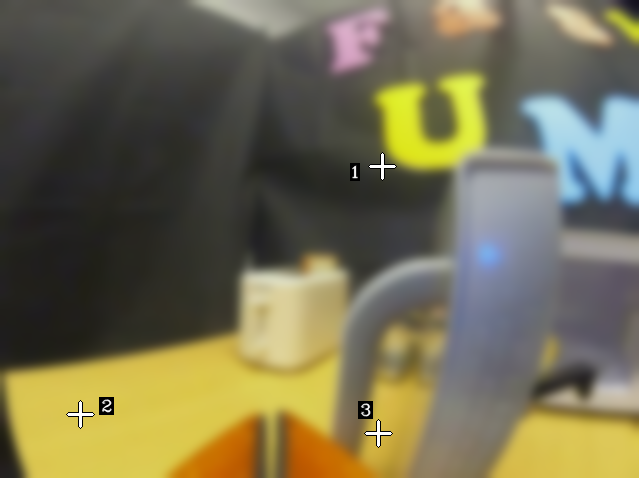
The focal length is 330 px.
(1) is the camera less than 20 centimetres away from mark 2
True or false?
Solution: false
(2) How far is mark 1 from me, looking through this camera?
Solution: Close to 83 centimetres.
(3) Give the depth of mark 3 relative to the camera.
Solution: Somewhere near 29 centimetres.
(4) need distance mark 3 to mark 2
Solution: About 37 centimetres, straight-line.
